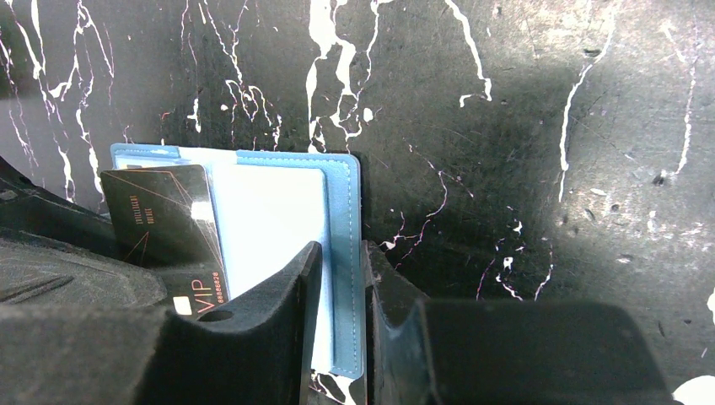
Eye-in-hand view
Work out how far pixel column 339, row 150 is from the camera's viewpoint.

146 millimeters

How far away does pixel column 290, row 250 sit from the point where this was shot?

166 millimeters

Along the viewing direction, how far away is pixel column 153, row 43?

174 millimeters

